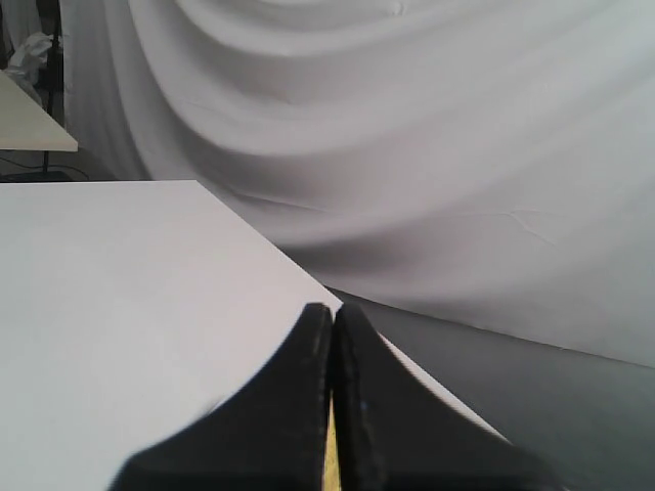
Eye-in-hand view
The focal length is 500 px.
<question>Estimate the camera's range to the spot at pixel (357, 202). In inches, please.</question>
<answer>39.9 in</answer>
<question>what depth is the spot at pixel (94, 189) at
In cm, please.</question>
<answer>101.3 cm</answer>
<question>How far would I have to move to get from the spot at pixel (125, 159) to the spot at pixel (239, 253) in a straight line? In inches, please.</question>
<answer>29.5 in</answer>
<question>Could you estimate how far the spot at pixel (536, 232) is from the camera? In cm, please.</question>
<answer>83.0 cm</answer>
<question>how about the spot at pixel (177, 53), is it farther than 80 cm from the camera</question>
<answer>yep</answer>
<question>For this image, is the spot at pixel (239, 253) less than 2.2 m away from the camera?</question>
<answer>yep</answer>
